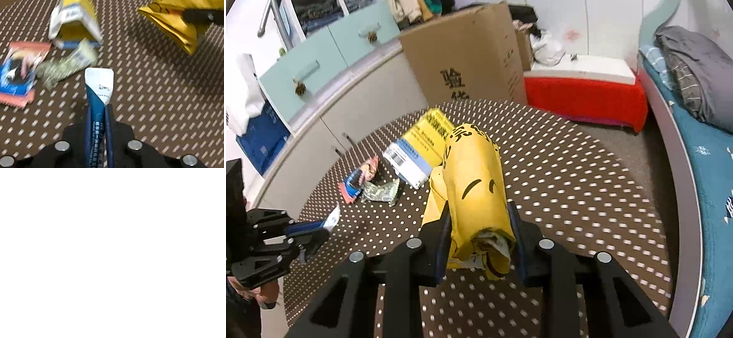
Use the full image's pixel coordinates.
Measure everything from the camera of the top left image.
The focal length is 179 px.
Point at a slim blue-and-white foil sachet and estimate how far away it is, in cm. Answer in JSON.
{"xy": [99, 104], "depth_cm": 11.4}
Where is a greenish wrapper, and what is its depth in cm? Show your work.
Pixel: (65, 66)
Opposite edges: (41, 79), (94, 48)
Size in the image = √((94 − 41)² + (79 − 48)²) = 61 px
Physical size ≈ 7.4 cm
Distance = focal length × physical size / size in the image = 179 × 7.4 / 61 = 21.7 cm
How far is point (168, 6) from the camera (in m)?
0.199
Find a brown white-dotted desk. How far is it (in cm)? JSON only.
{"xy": [181, 104], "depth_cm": 18.9}
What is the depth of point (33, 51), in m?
0.199
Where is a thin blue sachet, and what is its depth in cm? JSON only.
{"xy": [99, 119], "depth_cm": 10.8}
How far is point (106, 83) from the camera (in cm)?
12.6
